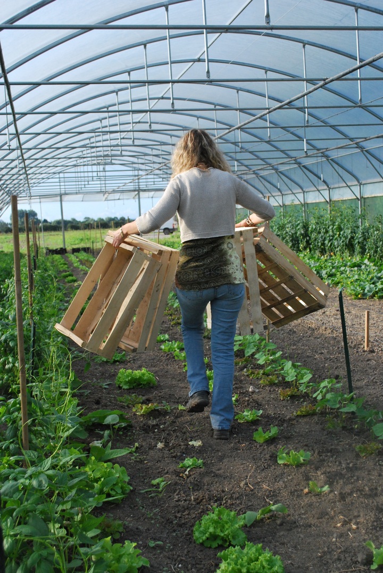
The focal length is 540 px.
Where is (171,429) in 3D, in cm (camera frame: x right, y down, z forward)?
(-12, 89, 336)

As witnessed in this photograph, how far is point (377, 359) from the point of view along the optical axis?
4.61 metres

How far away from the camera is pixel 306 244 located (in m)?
15.6

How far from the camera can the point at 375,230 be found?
1196 cm

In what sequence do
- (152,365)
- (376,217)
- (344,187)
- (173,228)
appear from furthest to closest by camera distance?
(173,228)
(344,187)
(376,217)
(152,365)

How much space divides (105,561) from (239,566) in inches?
20.8

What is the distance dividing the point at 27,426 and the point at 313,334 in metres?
4.00

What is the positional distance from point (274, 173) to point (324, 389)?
59.7 feet

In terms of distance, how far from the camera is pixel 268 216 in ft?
10.8

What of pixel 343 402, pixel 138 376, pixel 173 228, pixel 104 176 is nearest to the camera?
pixel 343 402

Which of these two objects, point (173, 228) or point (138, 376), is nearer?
point (138, 376)

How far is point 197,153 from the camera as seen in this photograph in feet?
10.4

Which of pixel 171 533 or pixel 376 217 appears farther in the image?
pixel 376 217

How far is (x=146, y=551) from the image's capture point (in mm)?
2121

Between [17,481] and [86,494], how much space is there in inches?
12.3

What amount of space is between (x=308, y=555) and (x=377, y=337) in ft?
11.4

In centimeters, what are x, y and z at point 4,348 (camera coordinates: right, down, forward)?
(-129, 43, 372)

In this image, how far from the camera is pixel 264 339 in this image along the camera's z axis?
495cm

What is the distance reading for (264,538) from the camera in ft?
7.43

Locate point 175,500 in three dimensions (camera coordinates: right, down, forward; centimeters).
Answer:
(-7, 101, 255)

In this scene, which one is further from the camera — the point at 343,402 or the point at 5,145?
the point at 5,145

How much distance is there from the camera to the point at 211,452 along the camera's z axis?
120 inches

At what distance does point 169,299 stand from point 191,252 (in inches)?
192
